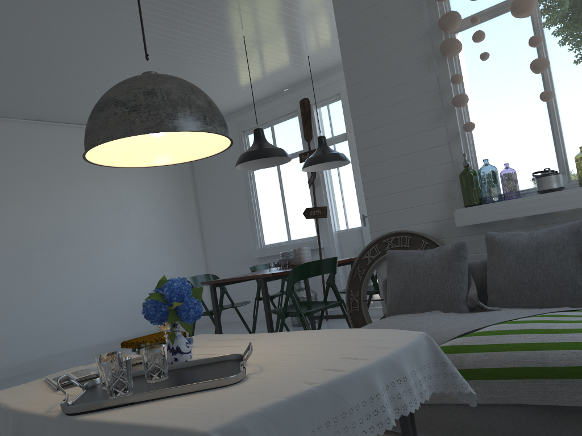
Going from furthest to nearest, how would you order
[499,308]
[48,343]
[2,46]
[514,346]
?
[48,343] > [2,46] > [499,308] > [514,346]

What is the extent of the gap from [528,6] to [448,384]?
9.06 feet

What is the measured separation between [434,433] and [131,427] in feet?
5.95

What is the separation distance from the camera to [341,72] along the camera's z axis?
7.40 m

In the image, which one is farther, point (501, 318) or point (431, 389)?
point (501, 318)

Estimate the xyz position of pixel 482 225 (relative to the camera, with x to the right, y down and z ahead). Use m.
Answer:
(1.46, -0.01, 3.85)

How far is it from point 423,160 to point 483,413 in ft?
7.30

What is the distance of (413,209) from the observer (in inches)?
166

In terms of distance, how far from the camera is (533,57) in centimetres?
360

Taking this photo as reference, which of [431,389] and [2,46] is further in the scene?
[2,46]

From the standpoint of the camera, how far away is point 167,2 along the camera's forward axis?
16.0 ft

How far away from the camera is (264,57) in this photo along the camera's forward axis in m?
6.59

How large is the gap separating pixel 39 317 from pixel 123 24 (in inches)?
175

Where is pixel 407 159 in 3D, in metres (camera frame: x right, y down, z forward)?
(0.98, -0.57, 4.22)

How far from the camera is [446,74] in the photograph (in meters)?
3.95

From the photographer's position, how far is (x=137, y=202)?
8.80 metres

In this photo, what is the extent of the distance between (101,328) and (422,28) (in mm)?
6483

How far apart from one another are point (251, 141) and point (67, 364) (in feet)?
15.0

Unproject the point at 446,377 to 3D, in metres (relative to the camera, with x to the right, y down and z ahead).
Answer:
(0.59, 0.57, 1.93)

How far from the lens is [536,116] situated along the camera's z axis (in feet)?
11.9

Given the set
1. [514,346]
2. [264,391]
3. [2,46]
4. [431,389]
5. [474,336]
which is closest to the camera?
[264,391]

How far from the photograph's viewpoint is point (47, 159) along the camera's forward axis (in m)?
7.73

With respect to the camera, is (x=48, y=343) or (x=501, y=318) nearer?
(x=501, y=318)
